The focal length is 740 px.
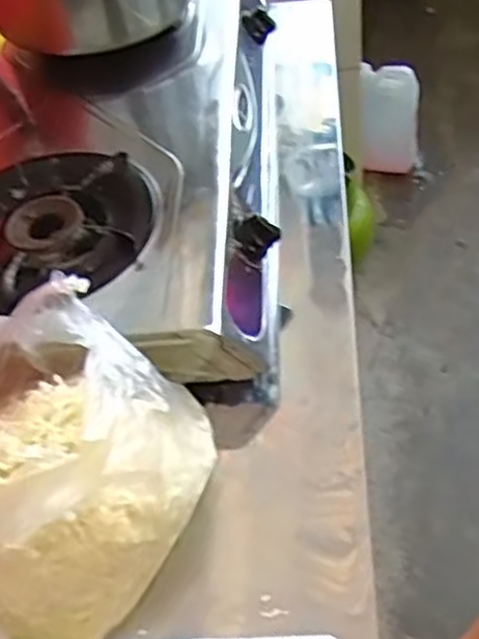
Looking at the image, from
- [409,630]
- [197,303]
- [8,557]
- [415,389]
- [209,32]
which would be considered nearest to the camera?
[8,557]

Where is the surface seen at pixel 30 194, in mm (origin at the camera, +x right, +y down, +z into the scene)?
(-223, -135, 805)

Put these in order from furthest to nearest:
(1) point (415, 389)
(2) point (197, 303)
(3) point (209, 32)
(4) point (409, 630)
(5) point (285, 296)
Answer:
1. (1) point (415, 389)
2. (4) point (409, 630)
3. (3) point (209, 32)
4. (5) point (285, 296)
5. (2) point (197, 303)

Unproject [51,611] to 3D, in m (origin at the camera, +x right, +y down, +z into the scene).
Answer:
(-0.136, 0.211, 0.596)

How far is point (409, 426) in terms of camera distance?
1559mm

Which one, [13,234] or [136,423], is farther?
[13,234]

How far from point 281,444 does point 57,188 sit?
14.17 inches

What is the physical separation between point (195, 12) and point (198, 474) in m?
0.664

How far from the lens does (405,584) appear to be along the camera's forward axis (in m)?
1.393

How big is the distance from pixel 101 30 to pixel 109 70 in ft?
0.270

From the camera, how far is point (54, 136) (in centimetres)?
101.1

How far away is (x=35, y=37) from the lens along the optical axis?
2.971 feet

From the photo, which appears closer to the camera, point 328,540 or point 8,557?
point 8,557

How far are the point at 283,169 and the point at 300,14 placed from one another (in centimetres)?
39.3

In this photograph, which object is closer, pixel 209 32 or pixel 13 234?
pixel 13 234

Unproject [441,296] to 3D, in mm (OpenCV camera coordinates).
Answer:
(462, -53, 1676)

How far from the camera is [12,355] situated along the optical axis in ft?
2.284

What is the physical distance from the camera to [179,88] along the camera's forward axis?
1.015 m

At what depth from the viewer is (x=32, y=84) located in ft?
3.211

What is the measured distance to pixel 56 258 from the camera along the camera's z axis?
0.766 meters

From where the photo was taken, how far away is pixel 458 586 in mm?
1375

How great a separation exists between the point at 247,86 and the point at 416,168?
1174 mm

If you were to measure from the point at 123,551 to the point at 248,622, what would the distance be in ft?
0.381
